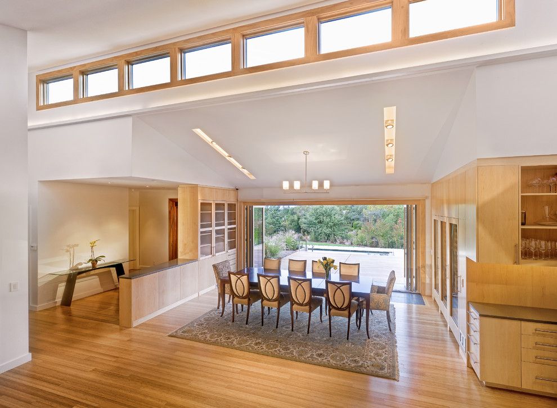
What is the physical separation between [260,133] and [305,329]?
3306 millimetres

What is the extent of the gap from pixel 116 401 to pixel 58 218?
14.7 ft

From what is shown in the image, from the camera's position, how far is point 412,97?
381 centimetres

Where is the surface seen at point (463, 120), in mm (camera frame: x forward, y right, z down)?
(3654, 2280, -1031)

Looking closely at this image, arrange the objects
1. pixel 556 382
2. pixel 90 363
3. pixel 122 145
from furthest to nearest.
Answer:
pixel 122 145 → pixel 90 363 → pixel 556 382

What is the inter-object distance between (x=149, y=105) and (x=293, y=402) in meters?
4.57

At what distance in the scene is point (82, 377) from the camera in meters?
3.43

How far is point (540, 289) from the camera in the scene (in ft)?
11.4

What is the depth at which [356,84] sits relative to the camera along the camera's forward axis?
3635mm

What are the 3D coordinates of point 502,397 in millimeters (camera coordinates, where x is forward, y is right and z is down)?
(3068, 2322, 2002)

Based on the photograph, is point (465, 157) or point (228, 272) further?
point (228, 272)

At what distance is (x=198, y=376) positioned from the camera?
3.48 metres

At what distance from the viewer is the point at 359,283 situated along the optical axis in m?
4.97

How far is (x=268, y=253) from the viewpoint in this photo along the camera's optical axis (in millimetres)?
8297

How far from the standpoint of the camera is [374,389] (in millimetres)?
3211

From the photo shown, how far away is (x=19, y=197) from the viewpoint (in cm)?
375

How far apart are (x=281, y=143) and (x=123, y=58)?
290 cm

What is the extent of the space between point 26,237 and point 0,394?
1.76 metres

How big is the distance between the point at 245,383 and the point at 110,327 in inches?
113

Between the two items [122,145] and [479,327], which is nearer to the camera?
[479,327]

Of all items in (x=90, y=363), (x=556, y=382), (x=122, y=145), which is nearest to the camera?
(x=556, y=382)

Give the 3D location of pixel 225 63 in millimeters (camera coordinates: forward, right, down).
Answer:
(4328, -777, -2051)

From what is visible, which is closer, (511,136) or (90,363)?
(511,136)
